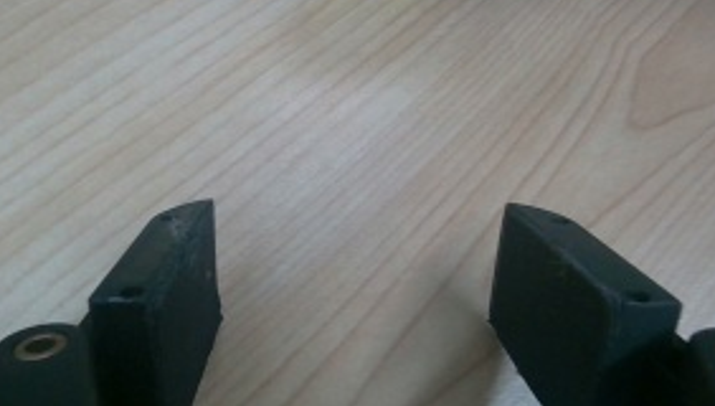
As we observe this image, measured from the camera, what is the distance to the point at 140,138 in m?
0.121

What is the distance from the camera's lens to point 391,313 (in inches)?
4.26

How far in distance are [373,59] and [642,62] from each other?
70mm

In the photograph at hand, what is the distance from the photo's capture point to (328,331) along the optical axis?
0.105 metres

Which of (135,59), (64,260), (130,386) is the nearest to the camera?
(130,386)

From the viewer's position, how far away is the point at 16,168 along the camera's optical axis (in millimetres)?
113

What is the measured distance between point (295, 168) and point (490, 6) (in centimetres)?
7.5

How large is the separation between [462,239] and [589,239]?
38 mm

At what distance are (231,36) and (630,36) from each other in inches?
4.14

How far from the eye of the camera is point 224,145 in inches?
4.82

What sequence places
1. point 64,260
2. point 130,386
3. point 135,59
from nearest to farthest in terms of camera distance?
1. point 130,386
2. point 64,260
3. point 135,59

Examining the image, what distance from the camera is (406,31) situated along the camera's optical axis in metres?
0.146

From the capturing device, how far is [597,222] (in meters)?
0.124

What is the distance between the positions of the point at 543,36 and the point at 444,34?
2.6 cm

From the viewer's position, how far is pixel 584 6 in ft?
0.519

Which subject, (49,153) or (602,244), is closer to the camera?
(602,244)

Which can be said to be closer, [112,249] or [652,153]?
[112,249]

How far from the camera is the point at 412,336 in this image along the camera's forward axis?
4.19 inches

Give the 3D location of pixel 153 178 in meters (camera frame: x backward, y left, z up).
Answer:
(-0.116, 0.045, 0.005)

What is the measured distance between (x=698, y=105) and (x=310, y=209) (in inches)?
3.99

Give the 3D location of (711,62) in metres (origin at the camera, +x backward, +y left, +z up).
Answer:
(-0.153, -0.092, 0.037)

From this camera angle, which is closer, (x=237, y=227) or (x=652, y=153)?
(x=237, y=227)

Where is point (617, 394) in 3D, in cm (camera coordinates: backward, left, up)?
(-7.1, -3.2, -2.4)
